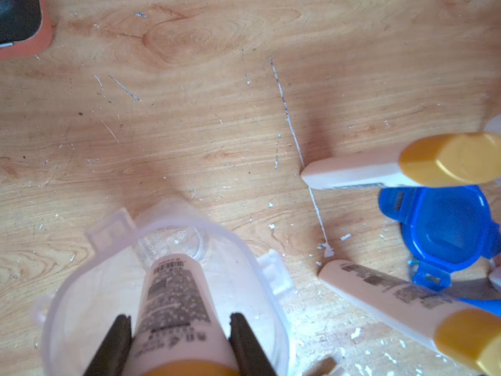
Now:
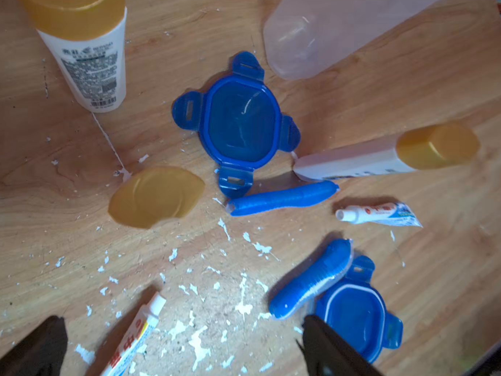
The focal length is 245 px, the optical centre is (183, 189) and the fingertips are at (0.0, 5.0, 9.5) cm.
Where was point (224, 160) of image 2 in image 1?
[424, 256]
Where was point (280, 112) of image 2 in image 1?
[491, 218]
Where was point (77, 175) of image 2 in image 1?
[287, 241]
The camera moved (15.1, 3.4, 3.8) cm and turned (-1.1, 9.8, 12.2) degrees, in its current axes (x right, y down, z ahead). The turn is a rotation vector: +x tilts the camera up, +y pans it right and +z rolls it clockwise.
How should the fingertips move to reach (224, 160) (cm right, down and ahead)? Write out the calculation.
Same point in image 1: (424, 256)
Lens distortion: small
With the camera's turn undone = (424, 256) rotated by (1.1, -9.8, -12.2) degrees = (359, 201)
Disparity in x = 359 - 224 = 135 px
Pixels from centre = 359 - 183 = 176 px
Depth = (focal length × move right - pixels from centre × move ahead) / disparity = (245 × 15.1 - 176 × 3.8) / 135 = (3699.5 - 668.8) / 135 = 3030.7 / 135 = 22.4 cm
Right of the camera ≈ 3.7 cm
Down from the camera ≈ -2.4 cm
Offset = (right, down, depth) - fingertips = (3.7, -2.4, 22.4) - (0.0, 5.0, 9.5) = (3.7, -7.4, 12.9) cm
Between the fingers? no
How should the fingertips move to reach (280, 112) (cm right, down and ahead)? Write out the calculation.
Same point in image 1: (491, 218)
Lens distortion: small
With the camera's turn undone = (491, 218) rotated by (1.1, -9.8, -12.2) degrees = (400, 158)
Disparity in x = 400 - 280 = 120 px
Pixels from centre = 400 - 183 = 217 px
Depth = (focal length × move right - pixels from centre × move ahead) / disparity = (245 × 15.1 - 217 × 3.8) / 120 = (3699.5 - 824.6) / 120 = 2874.9 / 120 = 24.0 cm
Right of the camera ≈ 9.5 cm
Down from the camera ≈ -7.0 cm
Offset = (right, down, depth) - fingertips = (9.5, -7.0, 24.0) - (0.0, 5.0, 9.5) = (9.5, -12.0, 14.5) cm
Between the fingers? no
